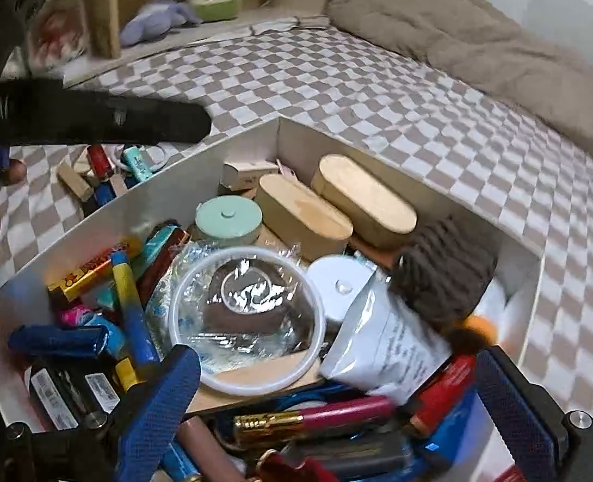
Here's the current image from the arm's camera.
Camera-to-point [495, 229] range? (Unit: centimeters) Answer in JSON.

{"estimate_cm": 21.9}

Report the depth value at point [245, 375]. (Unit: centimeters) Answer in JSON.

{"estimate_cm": 15.5}

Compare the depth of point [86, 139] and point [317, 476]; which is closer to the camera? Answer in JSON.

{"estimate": "point [86, 139]"}

